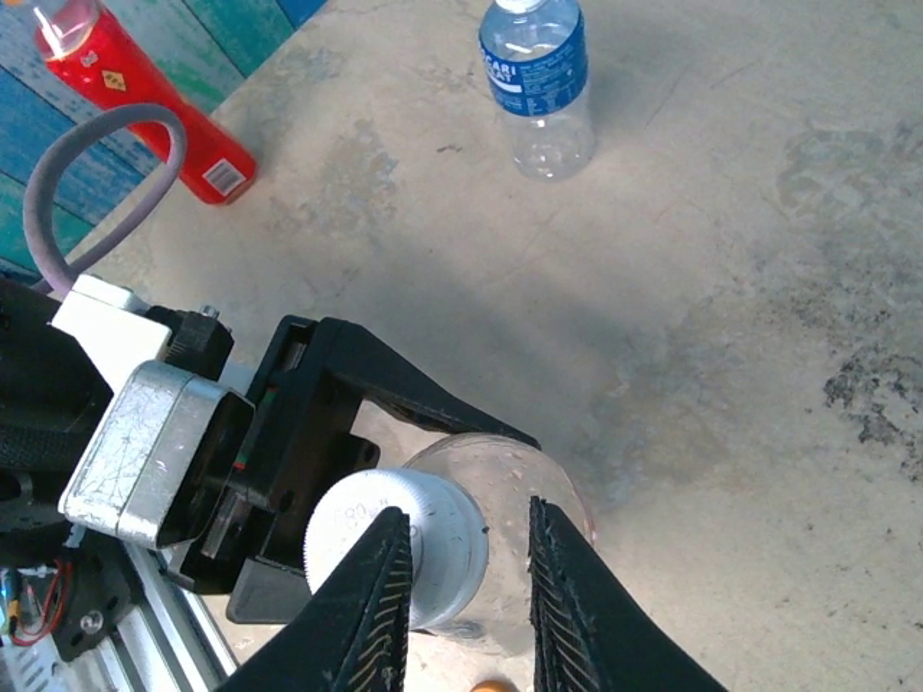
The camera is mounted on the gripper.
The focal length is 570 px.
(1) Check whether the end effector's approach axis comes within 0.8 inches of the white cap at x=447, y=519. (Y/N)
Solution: Y
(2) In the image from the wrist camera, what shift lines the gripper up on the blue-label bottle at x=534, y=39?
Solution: 1.4 inches right and 3.1 inches up.
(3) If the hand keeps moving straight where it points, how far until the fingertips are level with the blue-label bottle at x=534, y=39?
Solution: 11.6 inches along the approach axis.
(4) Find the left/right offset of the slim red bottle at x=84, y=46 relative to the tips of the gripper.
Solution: 10.1 inches left, more or less.
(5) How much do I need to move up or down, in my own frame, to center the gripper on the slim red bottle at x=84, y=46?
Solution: I'd say 3.0 inches up.
